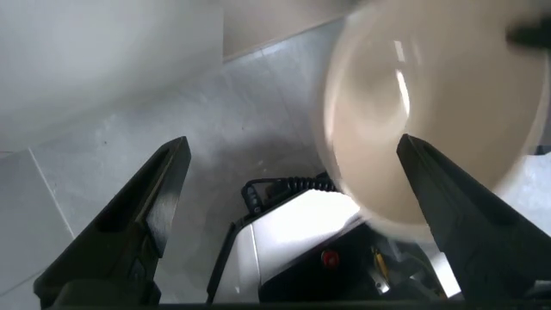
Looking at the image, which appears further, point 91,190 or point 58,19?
point 91,190

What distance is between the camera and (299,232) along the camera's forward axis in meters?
0.451

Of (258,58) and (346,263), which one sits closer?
(346,263)

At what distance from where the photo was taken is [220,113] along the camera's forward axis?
2.162 ft

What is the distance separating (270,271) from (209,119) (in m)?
0.372

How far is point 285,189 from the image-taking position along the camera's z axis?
466 millimetres

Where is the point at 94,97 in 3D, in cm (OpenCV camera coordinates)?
(-26.8, -8.9, 41.4)

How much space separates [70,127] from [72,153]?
13.1 cm

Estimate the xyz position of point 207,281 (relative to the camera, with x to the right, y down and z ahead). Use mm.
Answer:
(-159, 295, 665)

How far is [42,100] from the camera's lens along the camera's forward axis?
0.349 metres

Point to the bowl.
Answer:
(422,103)

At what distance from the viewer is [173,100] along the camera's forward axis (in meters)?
0.634

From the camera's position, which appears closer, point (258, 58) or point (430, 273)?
point (430, 273)

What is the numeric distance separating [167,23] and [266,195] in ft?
0.959

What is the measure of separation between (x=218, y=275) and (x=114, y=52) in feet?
1.124

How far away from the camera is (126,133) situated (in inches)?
24.16

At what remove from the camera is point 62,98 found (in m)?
0.367

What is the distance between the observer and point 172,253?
644mm
